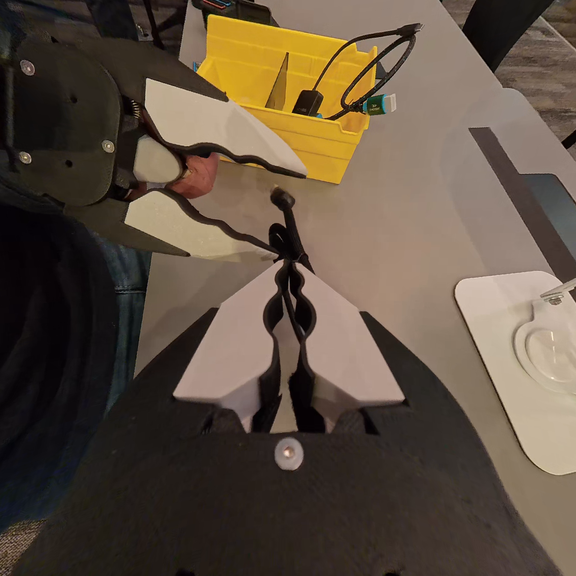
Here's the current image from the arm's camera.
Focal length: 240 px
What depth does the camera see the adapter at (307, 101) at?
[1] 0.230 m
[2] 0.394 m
2
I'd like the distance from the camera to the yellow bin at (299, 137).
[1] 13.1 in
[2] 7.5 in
1
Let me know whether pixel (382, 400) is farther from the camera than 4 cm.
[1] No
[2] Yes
2
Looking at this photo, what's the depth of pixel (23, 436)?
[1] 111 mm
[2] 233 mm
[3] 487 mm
2
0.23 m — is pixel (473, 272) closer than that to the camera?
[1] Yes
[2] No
2
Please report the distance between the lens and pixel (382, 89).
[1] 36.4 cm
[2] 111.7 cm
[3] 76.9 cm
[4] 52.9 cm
4
